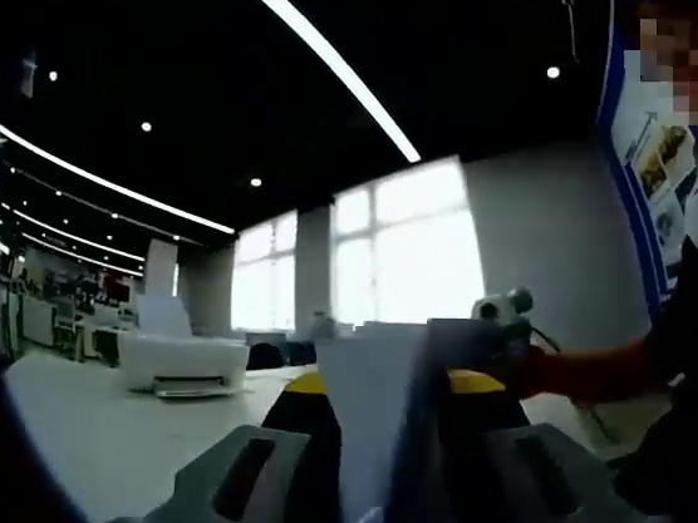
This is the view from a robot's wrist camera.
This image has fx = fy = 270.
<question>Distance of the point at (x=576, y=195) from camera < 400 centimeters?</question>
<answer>yes</answer>
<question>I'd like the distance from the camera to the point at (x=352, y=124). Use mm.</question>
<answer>2656 millimeters</answer>
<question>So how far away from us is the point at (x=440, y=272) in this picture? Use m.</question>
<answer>2.544 meters</answer>
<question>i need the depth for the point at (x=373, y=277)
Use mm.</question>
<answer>2978 millimeters</answer>
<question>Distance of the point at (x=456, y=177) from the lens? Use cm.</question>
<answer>263.4 centimeters</answer>
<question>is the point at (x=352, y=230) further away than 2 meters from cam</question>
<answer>yes</answer>
